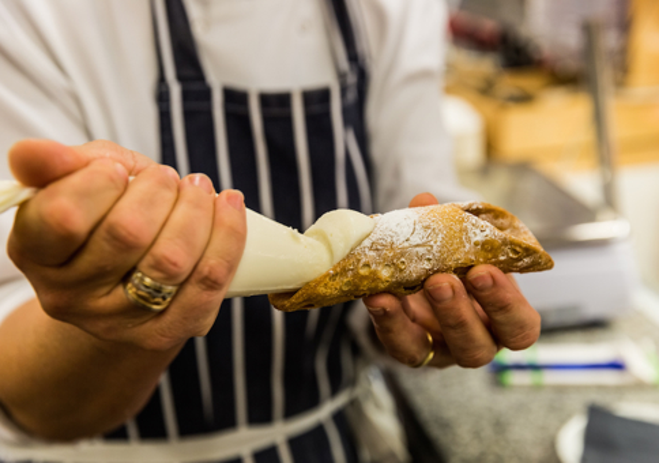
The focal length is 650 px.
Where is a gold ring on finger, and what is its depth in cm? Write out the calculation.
Position in the image: (149, 292)
Endpoints: (124, 282), (170, 301)
Span in pixels = √((170 − 124)² + (301 − 282)²) = 50 px
Actual span ≈ 2.0 cm
Depth = focal length × actual span / span in pixels = 650 × 2.0 / 50 = 26.0 cm
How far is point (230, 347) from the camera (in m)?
0.459
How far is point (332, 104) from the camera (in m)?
0.467
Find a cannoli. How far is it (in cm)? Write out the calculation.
Position in the image: (421, 253)
Endpoints: (268, 297), (527, 229)
Span in pixels = √((527 − 268)² + (297 − 229)²) = 268 px
Actual span ≈ 13.3 cm
Depth = focal length × actual span / span in pixels = 650 × 13.3 / 268 = 32.3 cm
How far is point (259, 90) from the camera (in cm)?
45.0
